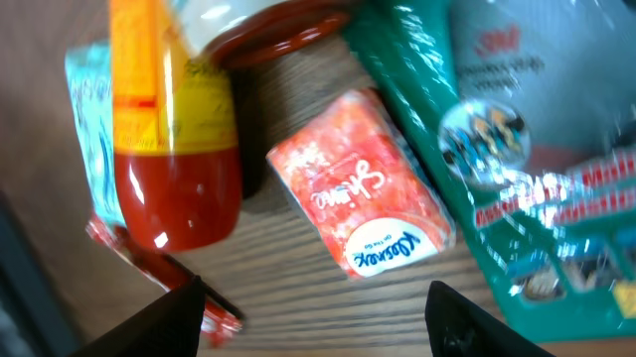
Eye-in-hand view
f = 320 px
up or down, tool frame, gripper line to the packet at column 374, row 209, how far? According to the wrist camera, the packet at column 374, row 209 sits relative to the claw's center line at 5 millimeters up.
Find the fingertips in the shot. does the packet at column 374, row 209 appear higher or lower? In the shot, the packet at column 374, row 209 appears higher than the fingertips.
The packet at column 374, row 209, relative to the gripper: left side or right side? To grasp the packet at column 374, row 209, the jaws have to slide right.
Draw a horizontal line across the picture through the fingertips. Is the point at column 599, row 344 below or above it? In the picture, the point at column 599, row 344 is below the fingertips.
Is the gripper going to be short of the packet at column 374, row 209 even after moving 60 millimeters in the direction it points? No
